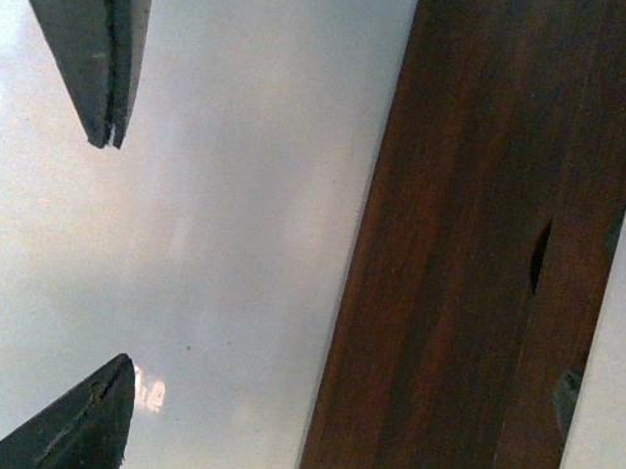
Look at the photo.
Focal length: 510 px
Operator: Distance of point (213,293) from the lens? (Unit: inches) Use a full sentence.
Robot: Seen from the camera, point (213,293) lies at a depth of 8.1 in.
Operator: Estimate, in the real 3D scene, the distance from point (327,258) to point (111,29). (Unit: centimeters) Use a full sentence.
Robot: A straight line from point (327,258) to point (111,29) would be 17.5 cm long.
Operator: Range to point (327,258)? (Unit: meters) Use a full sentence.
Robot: The camera is separated from point (327,258) by 0.238 m.
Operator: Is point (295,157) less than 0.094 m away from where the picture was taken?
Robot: nope
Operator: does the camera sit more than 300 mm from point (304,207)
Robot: nope
